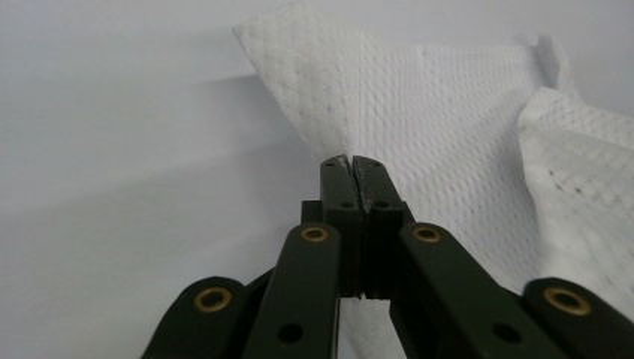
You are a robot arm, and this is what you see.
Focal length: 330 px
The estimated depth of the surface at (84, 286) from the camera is 106 mm.
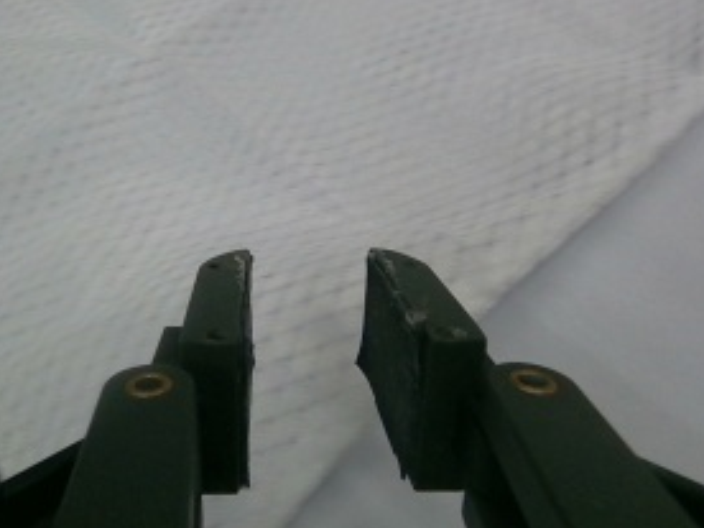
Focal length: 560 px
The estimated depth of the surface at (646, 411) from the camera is 136 mm.
